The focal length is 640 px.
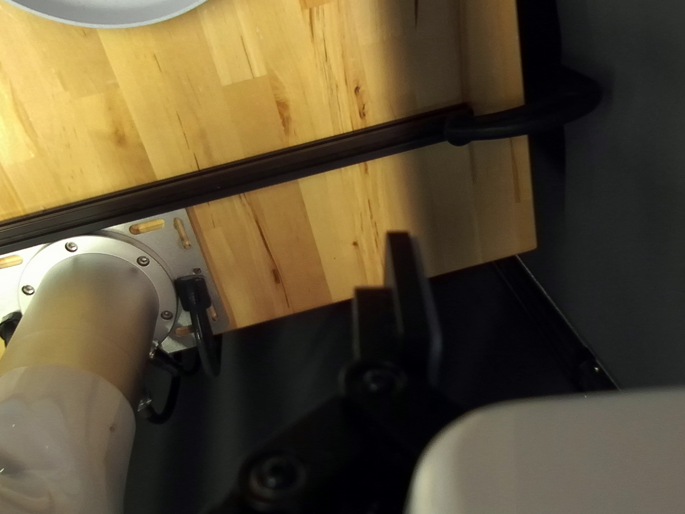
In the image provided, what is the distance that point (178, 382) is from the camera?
2.018 feet

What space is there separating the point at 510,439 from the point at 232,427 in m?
0.728

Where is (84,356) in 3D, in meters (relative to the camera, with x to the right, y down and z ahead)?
(-0.160, 0.062, 0.394)

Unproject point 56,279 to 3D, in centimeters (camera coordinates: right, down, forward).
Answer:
(-21.2, 1.7, 47.2)

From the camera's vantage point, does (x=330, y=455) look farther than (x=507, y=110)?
No

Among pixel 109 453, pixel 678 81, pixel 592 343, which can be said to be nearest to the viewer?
pixel 109 453

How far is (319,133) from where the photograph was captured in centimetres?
50.4

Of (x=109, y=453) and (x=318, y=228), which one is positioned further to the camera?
(x=318, y=228)

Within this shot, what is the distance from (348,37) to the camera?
47.1 centimetres

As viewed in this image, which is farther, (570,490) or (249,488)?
(249,488)

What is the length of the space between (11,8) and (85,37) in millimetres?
48

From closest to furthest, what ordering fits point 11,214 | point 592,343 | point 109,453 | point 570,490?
point 570,490 → point 109,453 → point 11,214 → point 592,343

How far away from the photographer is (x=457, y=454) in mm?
73

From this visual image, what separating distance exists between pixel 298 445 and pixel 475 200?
47.3 cm

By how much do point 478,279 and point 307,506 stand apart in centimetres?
82.6

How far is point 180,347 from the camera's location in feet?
1.873

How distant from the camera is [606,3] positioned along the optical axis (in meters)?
0.508

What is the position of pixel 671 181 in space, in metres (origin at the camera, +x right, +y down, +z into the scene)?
(0.249, -0.057, 0.489)

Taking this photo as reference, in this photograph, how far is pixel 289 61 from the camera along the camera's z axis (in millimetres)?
473

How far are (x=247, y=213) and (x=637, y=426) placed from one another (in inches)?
18.45

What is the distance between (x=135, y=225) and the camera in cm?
51.6

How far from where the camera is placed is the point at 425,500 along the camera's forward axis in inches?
2.77

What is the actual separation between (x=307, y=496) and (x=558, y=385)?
702 mm
